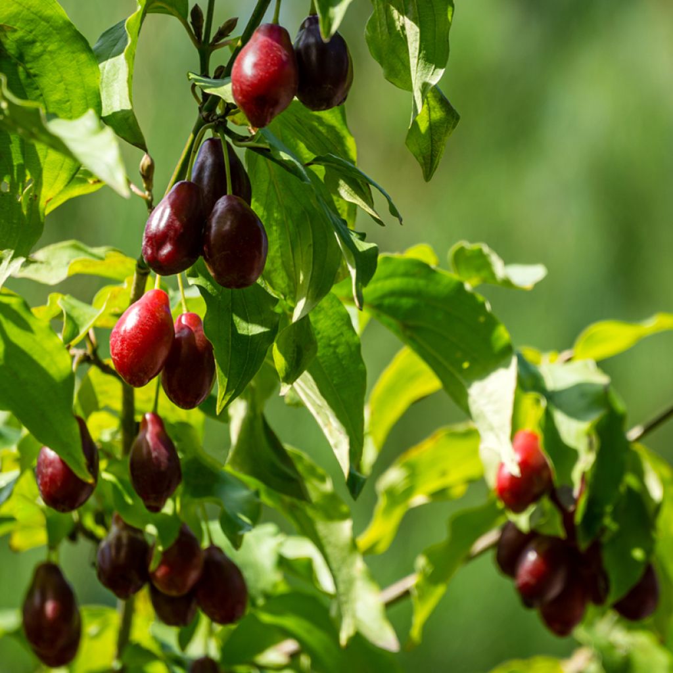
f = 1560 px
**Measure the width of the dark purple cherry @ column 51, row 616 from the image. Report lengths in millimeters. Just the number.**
12

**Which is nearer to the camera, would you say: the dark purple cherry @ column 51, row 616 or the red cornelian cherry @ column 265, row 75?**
red cornelian cherry

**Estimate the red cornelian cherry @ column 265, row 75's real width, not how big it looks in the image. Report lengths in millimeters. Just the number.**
11

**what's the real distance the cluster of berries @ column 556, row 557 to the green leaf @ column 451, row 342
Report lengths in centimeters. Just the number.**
7.6

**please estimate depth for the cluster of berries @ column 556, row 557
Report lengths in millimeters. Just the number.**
392

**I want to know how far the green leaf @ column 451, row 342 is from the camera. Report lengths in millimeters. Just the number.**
349

